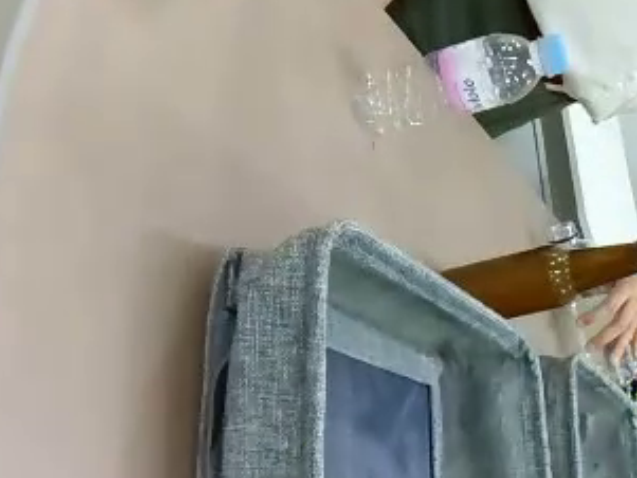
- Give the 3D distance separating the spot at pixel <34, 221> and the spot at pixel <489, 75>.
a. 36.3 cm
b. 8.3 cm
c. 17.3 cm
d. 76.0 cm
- a
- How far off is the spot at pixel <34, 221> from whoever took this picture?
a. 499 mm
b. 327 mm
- b
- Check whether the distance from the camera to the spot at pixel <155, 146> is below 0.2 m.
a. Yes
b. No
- b
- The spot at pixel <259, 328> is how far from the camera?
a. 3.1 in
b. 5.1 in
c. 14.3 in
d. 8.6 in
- c
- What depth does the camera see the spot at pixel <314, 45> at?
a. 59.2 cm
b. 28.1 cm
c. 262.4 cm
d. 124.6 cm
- a
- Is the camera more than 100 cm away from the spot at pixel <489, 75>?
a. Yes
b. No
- b
